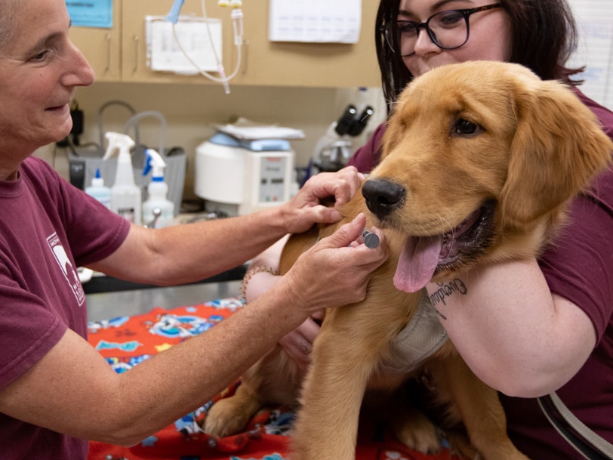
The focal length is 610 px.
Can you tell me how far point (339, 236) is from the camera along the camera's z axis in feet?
3.61

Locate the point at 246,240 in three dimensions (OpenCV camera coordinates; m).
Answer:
(-0.16, 0.03, 1.59)

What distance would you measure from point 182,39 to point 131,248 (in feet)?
4.35

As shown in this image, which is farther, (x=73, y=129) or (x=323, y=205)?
(x=73, y=129)

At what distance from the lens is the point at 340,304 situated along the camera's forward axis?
113 centimetres

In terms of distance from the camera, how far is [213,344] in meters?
1.05

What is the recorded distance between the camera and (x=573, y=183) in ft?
3.10

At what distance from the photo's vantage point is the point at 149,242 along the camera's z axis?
1.59 m

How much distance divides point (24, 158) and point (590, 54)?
271 centimetres

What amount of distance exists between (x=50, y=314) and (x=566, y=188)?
0.81 m

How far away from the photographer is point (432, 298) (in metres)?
1.07

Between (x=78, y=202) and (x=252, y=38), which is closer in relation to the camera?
(x=78, y=202)

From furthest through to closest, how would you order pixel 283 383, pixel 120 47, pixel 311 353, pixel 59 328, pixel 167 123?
pixel 167 123, pixel 120 47, pixel 283 383, pixel 311 353, pixel 59 328

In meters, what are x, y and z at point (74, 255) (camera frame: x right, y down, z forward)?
(-0.58, 0.07, 1.50)

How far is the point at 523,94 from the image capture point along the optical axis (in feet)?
3.22

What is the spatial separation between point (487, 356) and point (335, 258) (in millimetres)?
276

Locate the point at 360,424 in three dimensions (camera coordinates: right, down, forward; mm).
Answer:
(119, 441, 1449)

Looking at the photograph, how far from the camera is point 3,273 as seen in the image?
935mm

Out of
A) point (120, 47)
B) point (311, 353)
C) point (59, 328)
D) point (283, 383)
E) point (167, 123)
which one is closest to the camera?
point (59, 328)

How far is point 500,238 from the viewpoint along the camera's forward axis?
1.01 metres

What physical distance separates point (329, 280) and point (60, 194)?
2.33ft

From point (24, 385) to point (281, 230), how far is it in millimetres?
765

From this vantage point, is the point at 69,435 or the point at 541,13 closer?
the point at 69,435
